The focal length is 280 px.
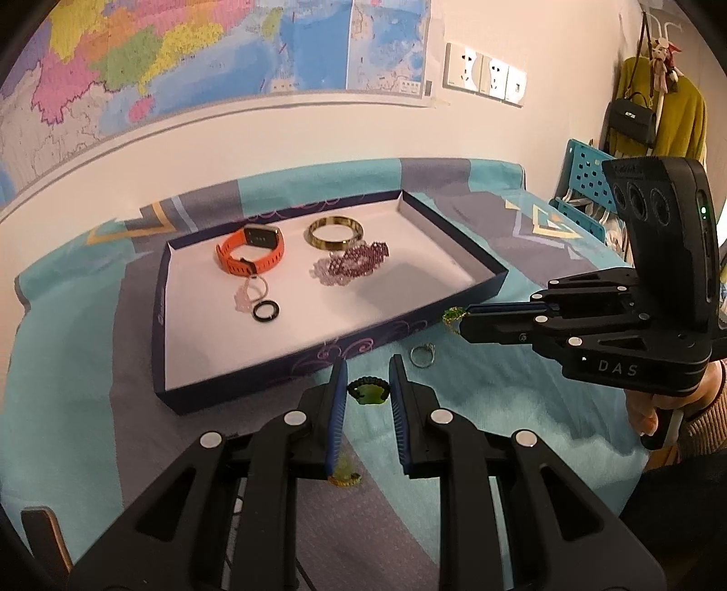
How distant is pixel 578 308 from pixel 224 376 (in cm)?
22.0

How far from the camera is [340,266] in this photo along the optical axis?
254 mm

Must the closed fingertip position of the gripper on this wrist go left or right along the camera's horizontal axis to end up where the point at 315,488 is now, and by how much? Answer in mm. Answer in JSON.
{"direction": "left", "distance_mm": 29}

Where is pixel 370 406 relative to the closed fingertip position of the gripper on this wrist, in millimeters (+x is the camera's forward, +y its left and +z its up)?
(42, -3, -39)

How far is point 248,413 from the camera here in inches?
6.24

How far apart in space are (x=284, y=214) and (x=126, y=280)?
0.205 meters

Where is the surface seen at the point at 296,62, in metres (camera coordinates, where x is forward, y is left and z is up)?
(0.260, 0.090, 0.296)

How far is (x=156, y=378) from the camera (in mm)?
134

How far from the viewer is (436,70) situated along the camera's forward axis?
0.344 m

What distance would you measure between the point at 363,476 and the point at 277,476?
0.343 feet

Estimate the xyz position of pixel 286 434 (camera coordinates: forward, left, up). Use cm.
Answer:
(7.1, 2.3, -4.1)

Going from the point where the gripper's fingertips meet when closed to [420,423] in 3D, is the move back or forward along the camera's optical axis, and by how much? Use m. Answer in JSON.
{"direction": "back", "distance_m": 0.052}

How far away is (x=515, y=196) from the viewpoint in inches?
18.94

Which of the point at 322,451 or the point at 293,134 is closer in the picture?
the point at 322,451

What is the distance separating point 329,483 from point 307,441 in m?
0.089

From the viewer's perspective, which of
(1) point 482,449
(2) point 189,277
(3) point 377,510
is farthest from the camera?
(2) point 189,277

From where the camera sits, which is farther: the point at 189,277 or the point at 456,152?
the point at 456,152

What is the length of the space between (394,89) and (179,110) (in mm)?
308

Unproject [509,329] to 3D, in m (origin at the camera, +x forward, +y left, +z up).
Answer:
(0.139, -0.079, -0.020)

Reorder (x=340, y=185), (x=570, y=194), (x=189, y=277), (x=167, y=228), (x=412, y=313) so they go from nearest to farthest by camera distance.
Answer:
(x=412, y=313) < (x=189, y=277) < (x=167, y=228) < (x=340, y=185) < (x=570, y=194)

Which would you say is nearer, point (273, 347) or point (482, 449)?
point (482, 449)

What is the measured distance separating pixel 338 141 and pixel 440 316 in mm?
299

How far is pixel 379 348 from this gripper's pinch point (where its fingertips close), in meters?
0.077

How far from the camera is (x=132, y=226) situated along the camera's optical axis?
0.870 ft

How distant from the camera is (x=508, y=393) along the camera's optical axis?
181 mm

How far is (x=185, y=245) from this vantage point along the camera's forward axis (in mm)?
253

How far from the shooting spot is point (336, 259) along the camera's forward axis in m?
0.258
